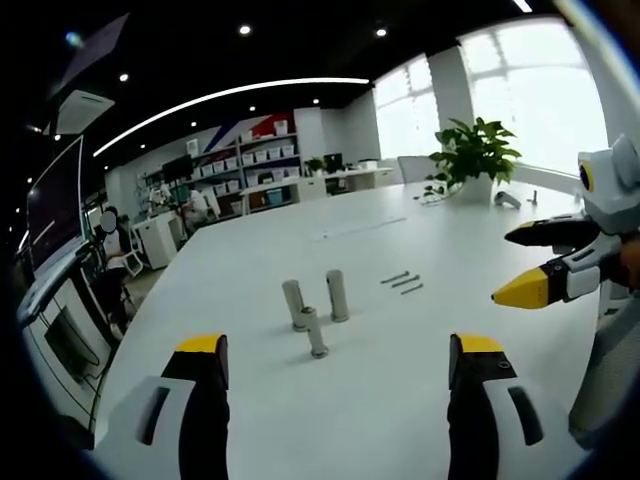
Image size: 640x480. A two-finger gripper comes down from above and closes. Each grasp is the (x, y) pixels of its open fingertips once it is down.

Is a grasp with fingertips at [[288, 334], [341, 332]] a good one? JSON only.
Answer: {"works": true}

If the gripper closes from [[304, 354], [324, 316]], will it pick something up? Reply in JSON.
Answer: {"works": true}

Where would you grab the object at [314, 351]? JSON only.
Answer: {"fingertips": [[297, 337], [331, 329]]}

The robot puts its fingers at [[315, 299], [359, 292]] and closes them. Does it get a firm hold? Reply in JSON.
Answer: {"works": true}

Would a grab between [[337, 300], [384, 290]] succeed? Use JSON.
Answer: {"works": false, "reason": "finger_hits_object"}

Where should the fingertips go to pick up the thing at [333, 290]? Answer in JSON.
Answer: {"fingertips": [[320, 297], [353, 292]]}

